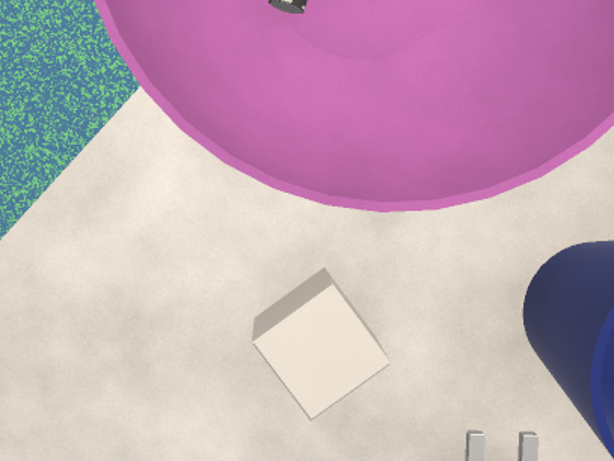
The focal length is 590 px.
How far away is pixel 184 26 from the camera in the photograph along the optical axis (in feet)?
0.683

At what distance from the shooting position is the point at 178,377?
0.822 feet

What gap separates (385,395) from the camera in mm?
256

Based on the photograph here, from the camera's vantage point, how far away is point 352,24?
0.768 ft

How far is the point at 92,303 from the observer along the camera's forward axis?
24.5 cm

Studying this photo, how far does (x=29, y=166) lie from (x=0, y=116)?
0.023 meters

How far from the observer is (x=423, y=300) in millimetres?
253

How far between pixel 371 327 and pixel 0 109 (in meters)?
0.179

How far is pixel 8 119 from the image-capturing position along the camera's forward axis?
0.235 m

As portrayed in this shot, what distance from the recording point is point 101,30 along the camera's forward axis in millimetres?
233

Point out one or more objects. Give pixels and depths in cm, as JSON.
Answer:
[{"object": "block", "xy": [317, 344], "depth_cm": 21.5}, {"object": "bowl", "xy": [411, 2], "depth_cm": 23.4}]

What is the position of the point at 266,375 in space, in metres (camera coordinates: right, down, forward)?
(-0.018, 0.061, 0.253)

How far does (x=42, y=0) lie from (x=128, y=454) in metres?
0.193

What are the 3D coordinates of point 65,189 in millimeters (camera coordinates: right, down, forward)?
(-100, -17, 239)
